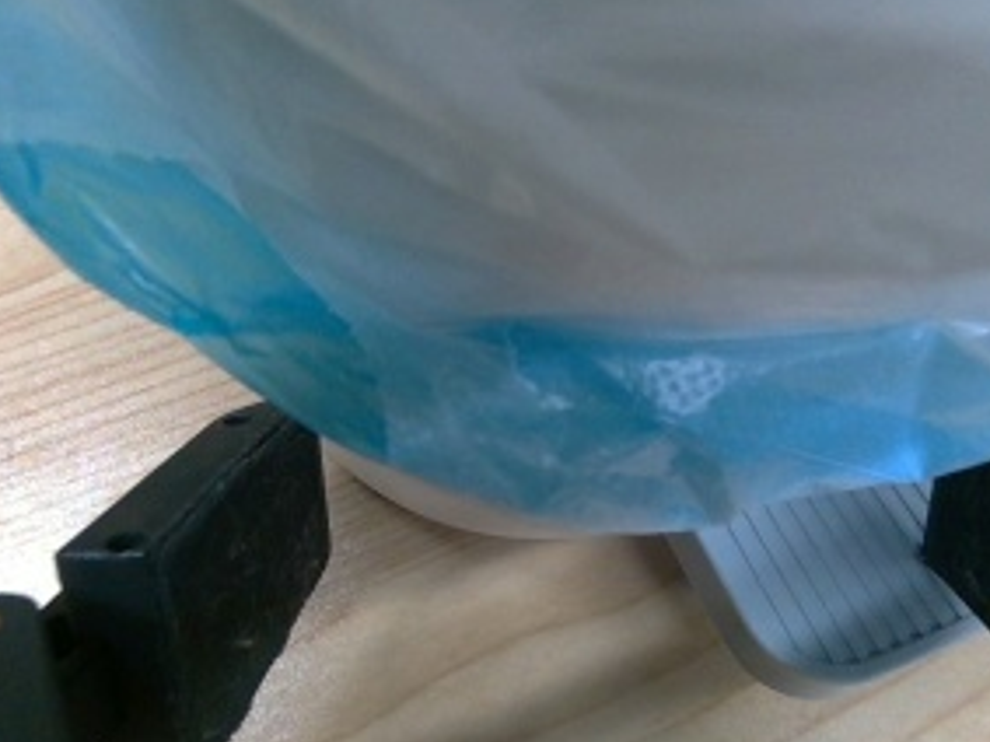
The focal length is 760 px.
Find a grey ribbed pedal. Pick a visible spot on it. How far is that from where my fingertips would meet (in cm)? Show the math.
Where the fingertips would meet: at (614, 443), depth ≈ 11.4 cm
Grey ribbed pedal: at (830, 579), depth ≈ 9.3 cm
Ahead = object depth − fingertip depth = 9.3 − 11.4 = -2.1 cm
Right of the fingertips ≈ 2.5 cm
Down from the fingertips ≈ 1.6 cm
Total distance = √(ahead² + right² + down²) = √((-2.1)² + 2.5² + 1.6²) = 3.6 cm
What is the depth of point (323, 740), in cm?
10.8
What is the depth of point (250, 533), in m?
0.075
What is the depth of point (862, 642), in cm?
9.0
